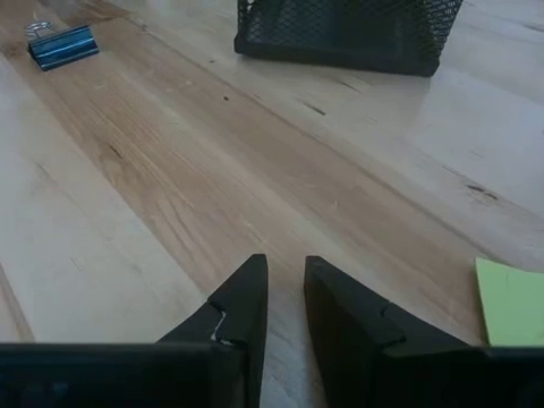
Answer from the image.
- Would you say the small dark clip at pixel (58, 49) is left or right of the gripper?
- Left
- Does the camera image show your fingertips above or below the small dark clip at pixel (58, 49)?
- Below
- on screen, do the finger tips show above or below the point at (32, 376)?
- Above
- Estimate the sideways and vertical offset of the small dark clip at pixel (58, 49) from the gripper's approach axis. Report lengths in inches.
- 4.6 inches left, then 2.6 inches up
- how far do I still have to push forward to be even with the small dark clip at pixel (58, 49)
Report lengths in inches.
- 4.7 inches
